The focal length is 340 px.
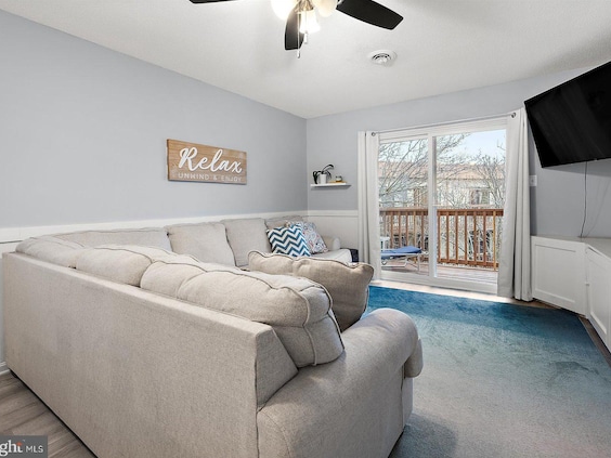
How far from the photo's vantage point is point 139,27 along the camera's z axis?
2.46 metres

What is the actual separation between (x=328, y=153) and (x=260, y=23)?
2.59 meters

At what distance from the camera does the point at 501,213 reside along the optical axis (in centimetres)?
460

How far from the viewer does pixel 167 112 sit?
3.21 metres

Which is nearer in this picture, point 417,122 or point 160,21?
point 160,21

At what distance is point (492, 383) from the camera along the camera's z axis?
6.42 feet

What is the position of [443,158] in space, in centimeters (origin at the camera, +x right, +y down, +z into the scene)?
(168, -85, 409)

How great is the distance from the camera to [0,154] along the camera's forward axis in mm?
2257

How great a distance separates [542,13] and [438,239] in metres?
2.99

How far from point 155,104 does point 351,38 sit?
5.89 feet

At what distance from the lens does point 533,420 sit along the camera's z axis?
63.7 inches

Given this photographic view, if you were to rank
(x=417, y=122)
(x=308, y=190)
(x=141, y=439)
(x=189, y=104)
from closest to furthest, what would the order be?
1. (x=141, y=439)
2. (x=189, y=104)
3. (x=417, y=122)
4. (x=308, y=190)

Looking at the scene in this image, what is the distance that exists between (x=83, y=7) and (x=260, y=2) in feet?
3.65

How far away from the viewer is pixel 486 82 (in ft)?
11.6

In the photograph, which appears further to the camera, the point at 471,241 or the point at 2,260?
the point at 471,241

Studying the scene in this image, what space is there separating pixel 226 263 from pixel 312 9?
7.33ft

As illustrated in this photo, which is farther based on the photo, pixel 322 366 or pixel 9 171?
pixel 9 171

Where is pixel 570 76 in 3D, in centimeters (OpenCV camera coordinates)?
(256, -148, 320)

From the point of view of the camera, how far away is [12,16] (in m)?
2.31

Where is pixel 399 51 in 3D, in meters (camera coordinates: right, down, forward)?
(0.78, -1.47, 2.80)

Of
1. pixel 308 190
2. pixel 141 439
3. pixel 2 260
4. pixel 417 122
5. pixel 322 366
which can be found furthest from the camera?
pixel 308 190

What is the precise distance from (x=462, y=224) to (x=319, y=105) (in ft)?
8.53

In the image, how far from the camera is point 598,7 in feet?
7.02
